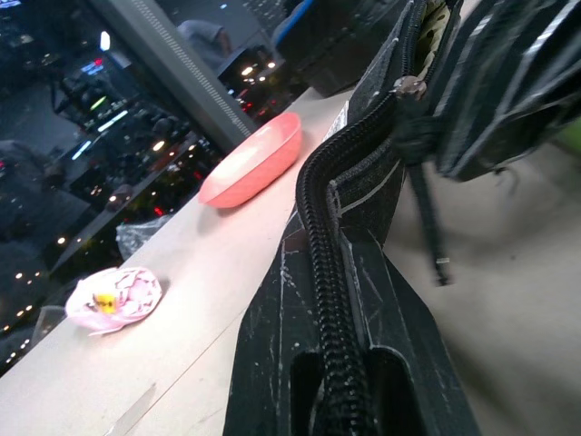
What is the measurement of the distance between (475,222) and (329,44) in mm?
344

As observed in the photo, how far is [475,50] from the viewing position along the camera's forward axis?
2.97 inches

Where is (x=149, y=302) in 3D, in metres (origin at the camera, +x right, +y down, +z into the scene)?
(-0.130, 0.079, 0.337)

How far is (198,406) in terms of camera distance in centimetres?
19.1

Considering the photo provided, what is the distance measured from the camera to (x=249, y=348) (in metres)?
0.06

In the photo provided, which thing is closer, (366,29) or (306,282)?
(306,282)

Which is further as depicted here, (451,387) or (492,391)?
(492,391)

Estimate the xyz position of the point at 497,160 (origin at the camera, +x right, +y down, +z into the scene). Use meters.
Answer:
(0.047, -0.013, 0.079)

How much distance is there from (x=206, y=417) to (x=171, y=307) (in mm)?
157

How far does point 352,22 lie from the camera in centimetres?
38.1

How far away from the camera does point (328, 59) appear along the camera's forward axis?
449 mm

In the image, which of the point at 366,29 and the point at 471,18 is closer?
the point at 471,18

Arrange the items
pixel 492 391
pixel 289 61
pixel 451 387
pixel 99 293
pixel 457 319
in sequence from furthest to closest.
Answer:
pixel 289 61 > pixel 99 293 > pixel 457 319 > pixel 492 391 > pixel 451 387

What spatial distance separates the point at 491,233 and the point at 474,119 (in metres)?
0.09

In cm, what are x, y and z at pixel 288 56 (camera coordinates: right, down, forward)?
(0.1, -22.8, 50.1)

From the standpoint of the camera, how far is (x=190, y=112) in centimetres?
77.9

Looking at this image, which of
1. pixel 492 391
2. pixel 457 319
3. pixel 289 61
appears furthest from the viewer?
pixel 289 61

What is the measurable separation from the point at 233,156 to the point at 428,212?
42.1 cm

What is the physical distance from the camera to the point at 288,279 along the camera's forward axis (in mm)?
68

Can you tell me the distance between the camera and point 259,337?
61 mm

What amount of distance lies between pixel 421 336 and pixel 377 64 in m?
0.09

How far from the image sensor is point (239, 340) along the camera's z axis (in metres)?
0.06
